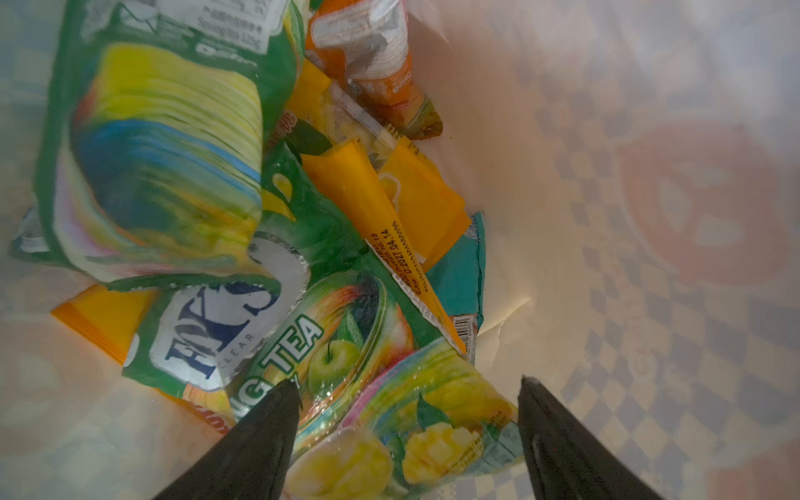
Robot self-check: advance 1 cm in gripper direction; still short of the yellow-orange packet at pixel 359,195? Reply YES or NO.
YES

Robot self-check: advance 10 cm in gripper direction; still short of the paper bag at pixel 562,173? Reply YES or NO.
NO

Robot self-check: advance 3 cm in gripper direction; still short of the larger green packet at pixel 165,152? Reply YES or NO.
NO

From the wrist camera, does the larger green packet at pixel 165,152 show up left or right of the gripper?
Left

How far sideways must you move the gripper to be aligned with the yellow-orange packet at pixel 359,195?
0.6 in left

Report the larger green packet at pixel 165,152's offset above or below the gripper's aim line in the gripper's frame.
2.9 in up

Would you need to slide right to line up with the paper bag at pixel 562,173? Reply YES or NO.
YES

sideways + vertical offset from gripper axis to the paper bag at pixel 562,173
3.1 in right and 2.1 in up

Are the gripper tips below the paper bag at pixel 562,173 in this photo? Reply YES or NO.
YES

